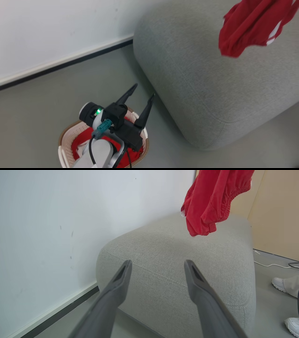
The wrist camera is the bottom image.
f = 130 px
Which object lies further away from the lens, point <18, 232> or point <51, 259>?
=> Point <51, 259>.
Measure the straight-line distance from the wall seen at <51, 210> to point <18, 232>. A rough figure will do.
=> 11 cm.
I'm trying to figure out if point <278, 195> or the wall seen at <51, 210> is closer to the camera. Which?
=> The wall seen at <51, 210>.
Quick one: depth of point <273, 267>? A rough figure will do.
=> 101 cm.
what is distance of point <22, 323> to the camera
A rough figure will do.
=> 44 cm.
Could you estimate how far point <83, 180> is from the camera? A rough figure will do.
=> 49 cm.
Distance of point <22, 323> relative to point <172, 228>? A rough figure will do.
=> 67 cm.
